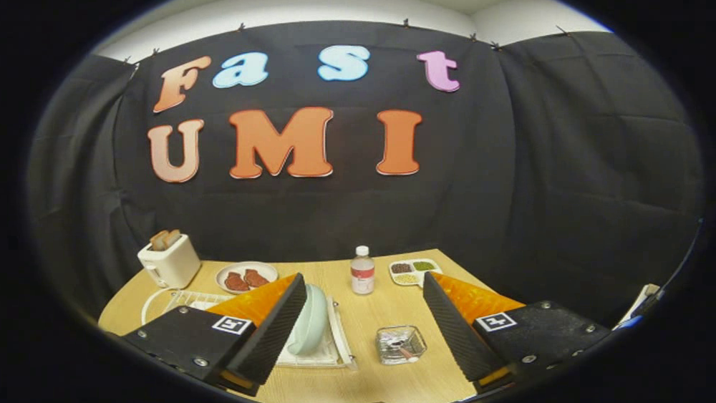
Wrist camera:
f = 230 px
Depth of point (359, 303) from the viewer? I'd say 21.6 in.
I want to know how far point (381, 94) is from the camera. 28.9 in.
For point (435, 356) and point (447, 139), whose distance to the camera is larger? It's point (447, 139).
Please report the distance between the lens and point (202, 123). Its depth is about 26.2 in.
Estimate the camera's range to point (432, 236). Looks like 35.2 in.
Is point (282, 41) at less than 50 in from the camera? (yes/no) Yes.
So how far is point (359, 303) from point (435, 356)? The distance is about 10.3 in.
